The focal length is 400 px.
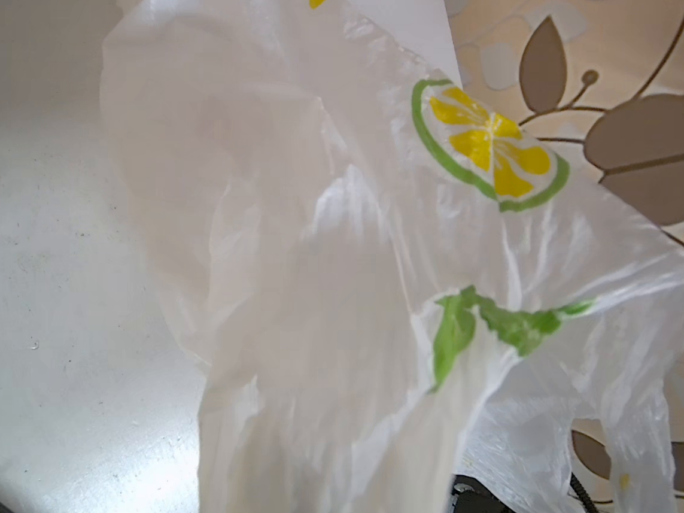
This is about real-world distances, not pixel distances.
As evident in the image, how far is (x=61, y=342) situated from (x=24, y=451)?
61 mm

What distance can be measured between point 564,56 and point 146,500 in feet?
2.184

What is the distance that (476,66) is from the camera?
653 mm

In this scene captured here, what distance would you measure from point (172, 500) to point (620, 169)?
628 millimetres

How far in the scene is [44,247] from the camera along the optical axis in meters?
0.223

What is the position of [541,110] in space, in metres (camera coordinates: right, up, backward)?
(0.271, 0.191, -0.619)

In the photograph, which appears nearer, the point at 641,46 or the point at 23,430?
the point at 23,430

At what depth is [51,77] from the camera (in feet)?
0.763

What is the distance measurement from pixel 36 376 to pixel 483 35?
0.679 metres

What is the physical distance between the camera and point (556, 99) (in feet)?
1.979

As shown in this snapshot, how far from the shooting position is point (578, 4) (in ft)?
1.832

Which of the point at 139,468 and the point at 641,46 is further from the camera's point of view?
the point at 641,46

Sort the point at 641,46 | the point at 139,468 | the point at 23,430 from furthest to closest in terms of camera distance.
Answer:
the point at 641,46 → the point at 139,468 → the point at 23,430

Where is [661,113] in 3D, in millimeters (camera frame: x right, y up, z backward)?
(368, 157, -542)

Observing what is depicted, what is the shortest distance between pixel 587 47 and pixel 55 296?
647 mm

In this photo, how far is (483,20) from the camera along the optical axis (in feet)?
2.062

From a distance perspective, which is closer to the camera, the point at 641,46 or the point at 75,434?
the point at 75,434

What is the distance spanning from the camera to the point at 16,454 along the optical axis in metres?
0.204

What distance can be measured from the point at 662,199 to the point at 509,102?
0.727ft

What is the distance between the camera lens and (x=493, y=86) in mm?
647

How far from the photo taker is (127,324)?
0.836 feet

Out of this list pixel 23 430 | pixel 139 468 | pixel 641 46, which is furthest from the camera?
pixel 641 46

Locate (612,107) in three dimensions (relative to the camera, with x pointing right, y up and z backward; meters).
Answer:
(0.331, 0.174, -0.569)
